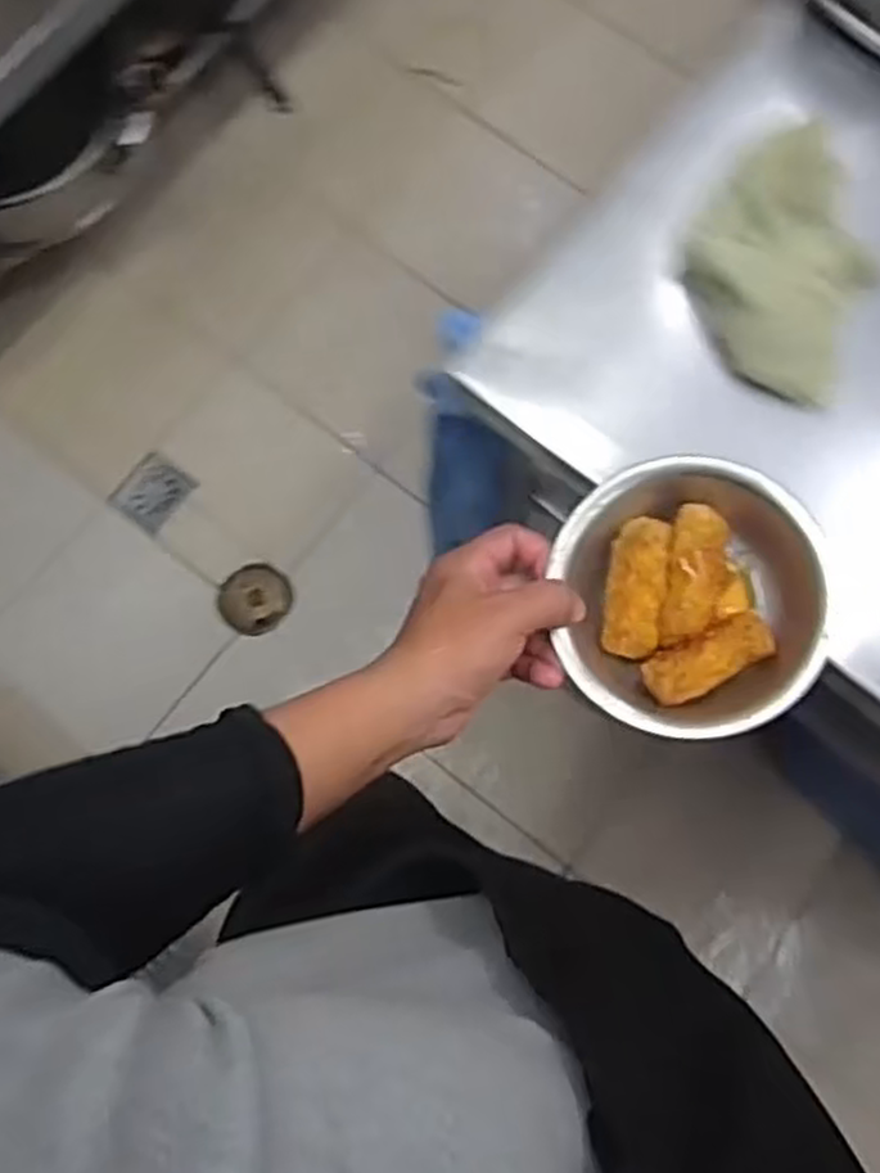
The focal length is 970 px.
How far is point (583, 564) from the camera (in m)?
0.510
